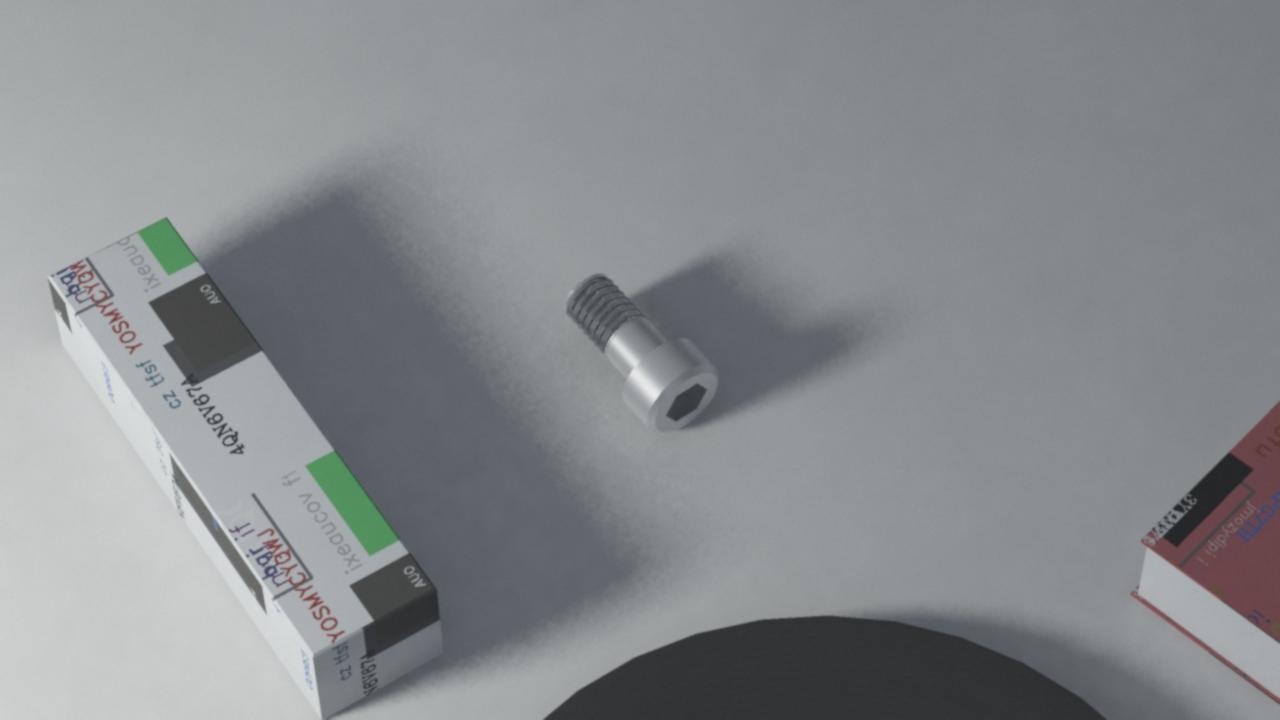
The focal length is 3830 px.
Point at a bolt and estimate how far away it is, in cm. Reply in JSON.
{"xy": [643, 356], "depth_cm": 131.1}
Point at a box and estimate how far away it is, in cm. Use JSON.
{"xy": [247, 468], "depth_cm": 126.4}
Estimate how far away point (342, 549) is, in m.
1.246
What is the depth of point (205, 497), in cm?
125.8
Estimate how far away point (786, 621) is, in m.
1.261
